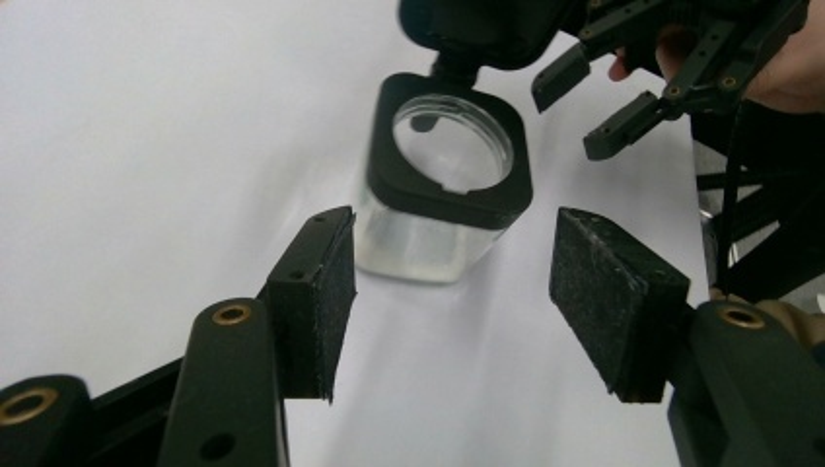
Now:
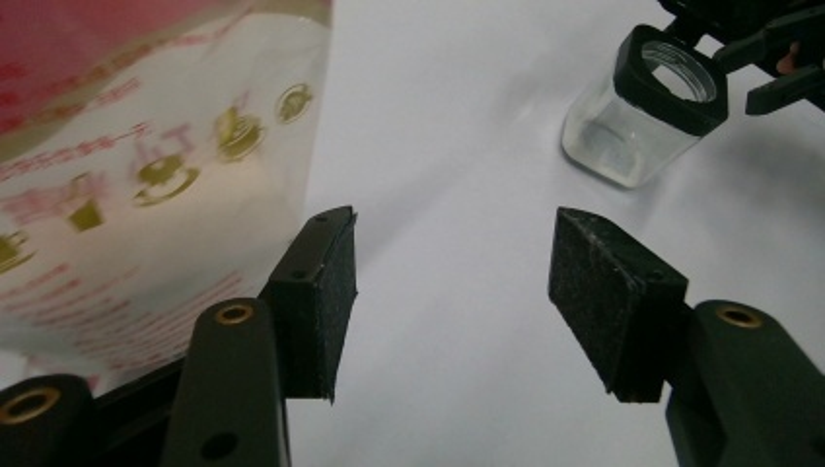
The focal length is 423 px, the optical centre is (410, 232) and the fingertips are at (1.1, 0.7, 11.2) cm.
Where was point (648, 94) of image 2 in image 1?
[419, 200]
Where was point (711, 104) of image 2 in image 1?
[502, 189]
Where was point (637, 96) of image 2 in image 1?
[407, 204]
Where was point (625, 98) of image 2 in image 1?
[395, 208]
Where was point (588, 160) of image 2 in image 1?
[386, 268]
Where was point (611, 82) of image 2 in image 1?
[370, 193]
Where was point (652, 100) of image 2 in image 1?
[427, 204]
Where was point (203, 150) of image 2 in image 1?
out of view
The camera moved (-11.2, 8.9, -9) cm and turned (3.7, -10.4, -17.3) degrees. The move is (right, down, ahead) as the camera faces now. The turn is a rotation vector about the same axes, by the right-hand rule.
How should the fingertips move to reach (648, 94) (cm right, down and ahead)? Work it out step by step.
Match in image 1: (419, 200)
Lens distortion: small
Corrected for the turn = (419, 200) rotated by (-3.7, 10.4, 17.3) degrees = (501, 243)
Disparity in y = 243 − 94 = 149 px
Pixels from centre = 243 − 232 = 11 px
Depth = (focal length × move down − pixels from centre × move ahead) ÷ disparity = (423 × 8.9 − 11 × (-9)) ÷ 149 = (3764.7 − (-99)) ÷ 149 = 3863.7 ÷ 149 = 25.9 cm
Right of the camera ≈ 14.8 cm
Down from the camera ≈ -8.6 cm
From the fingertips = (right, down, depth) − fingertips = (14.8, -8.6, 25.9) − (1.1, 0.7, 11.2) = (13.7, -9.3, 14.7) cm
Would closing now pinch that exact spot? no
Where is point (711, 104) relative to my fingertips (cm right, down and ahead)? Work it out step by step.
Match in image 1: (502, 189)
Lens distortion: small
Corrected for the turn = (502, 189) rotated by (-3.7, 10.4, 17.3) degrees = (590, 257)
Disparity in y = 257 − 104 = 153 px
Pixels from centre = 257 − 232 = 25 px
Depth = (focal length × move down − pixels from centre × move ahead) ÷ disparity = (423 × 8.9 − 25 × (-9)) ÷ 153 = (3764.7 − (-225)) ÷ 153 = 3989.7 ÷ 153 = 26.1 cm
Right of the camera ≈ 18.8 cm
Down from the camera ≈ -8.0 cm
From the fingertips = (right, down, depth) − fingertips = (18.8, -8.0, 26.1) − (1.1, 0.7, 11.2) = (17.7, -8.7, 14.9) cm
Would closing now pinch that exact spot? no
